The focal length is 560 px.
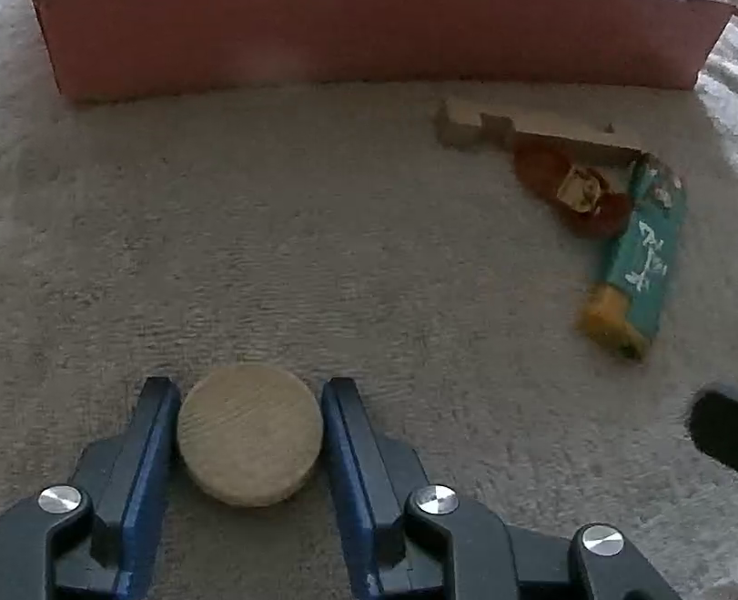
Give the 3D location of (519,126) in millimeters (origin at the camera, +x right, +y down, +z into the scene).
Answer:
(50, -54, 171)

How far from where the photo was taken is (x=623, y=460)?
13.6cm

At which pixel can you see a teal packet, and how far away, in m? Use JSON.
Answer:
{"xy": [640, 269], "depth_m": 0.152}

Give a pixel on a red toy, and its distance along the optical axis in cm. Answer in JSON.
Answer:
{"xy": [564, 179], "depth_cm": 16.1}

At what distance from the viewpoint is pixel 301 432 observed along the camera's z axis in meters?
0.11

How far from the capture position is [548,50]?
18.5cm

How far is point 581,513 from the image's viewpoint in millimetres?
127

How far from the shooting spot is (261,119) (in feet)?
0.54

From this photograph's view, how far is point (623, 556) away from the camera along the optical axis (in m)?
0.07

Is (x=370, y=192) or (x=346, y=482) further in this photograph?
(x=370, y=192)

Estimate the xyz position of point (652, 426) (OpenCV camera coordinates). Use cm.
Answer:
(8.2, 3.6, 14.2)

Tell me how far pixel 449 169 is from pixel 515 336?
0.185ft

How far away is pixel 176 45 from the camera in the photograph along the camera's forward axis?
146 mm

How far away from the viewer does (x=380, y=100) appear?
17.9cm

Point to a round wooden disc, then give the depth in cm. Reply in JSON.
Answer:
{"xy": [248, 433], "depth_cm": 10.9}

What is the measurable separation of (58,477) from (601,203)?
164mm

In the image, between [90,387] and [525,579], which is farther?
[90,387]

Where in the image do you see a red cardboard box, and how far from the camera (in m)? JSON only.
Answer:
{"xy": [371, 42], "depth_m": 0.165}

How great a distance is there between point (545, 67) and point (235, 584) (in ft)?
0.64

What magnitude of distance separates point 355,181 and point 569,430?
92 millimetres

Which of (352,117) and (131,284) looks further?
(352,117)
